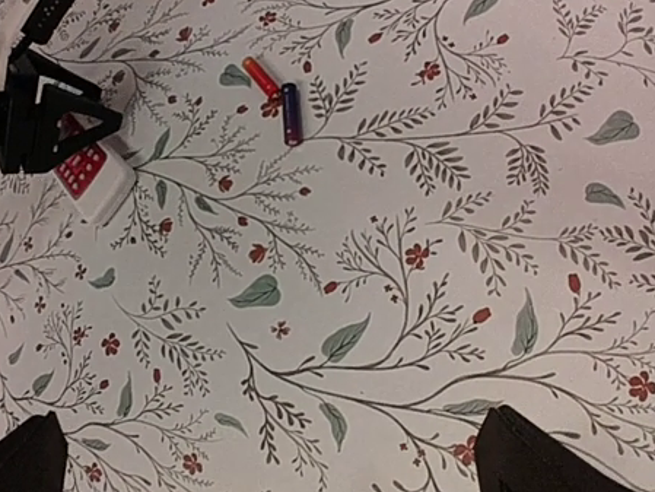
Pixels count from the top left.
how far forward must the claw go to be level with the red battery at pixel x=250, y=64
[a] 609 millimetres
[b] 287 millimetres
Answer:
b
vertical distance from gripper axis to the red battery at pixel x=250, y=64 (end-effector frame)?
[a] down: 23 millimetres
[b] up: 23 millimetres
Answer:
b
Left/right offset of the red battery at pixel x=250, y=64 with respect to the end effector in mm?
Answer:
Left: 9 millimetres
